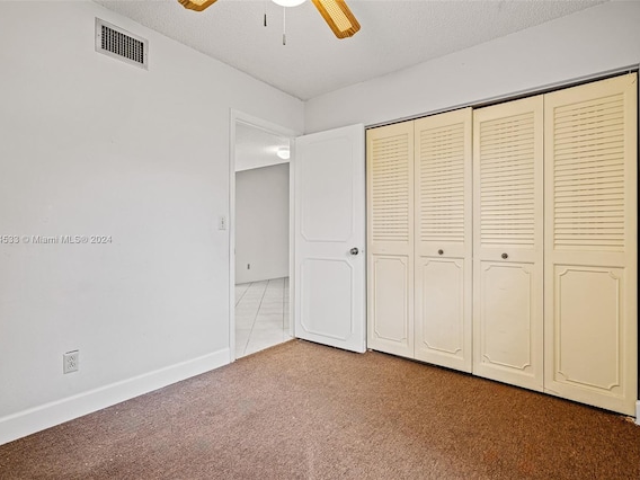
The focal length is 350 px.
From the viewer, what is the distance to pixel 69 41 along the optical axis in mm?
1973

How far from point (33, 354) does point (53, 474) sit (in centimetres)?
63

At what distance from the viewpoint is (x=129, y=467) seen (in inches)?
62.5

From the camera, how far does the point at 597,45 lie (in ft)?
6.58

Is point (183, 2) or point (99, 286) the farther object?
point (99, 286)

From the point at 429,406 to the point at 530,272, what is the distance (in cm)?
108

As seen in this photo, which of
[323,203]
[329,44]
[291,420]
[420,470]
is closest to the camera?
[420,470]

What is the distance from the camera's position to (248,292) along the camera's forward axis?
19.8ft

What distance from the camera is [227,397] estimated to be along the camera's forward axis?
88.5 inches

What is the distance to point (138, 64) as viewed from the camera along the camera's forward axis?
227cm

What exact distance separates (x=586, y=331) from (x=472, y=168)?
1.25 m

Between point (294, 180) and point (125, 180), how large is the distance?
156cm

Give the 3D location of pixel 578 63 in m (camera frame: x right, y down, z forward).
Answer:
(1.56, -1.06, 2.07)

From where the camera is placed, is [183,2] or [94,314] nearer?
[183,2]

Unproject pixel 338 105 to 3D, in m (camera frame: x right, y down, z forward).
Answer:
(0.17, -1.25, 3.24)

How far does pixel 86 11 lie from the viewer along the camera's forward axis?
2.03 metres

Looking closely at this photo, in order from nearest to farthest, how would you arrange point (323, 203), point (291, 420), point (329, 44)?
1. point (291, 420)
2. point (329, 44)
3. point (323, 203)

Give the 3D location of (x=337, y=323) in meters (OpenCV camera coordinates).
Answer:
(0.16, 0.75, 3.14)

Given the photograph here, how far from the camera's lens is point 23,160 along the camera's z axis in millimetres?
1823

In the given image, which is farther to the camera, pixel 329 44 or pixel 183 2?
pixel 329 44

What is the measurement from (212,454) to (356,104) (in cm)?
277

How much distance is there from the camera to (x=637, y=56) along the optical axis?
6.21 feet

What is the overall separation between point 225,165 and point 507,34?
220 cm
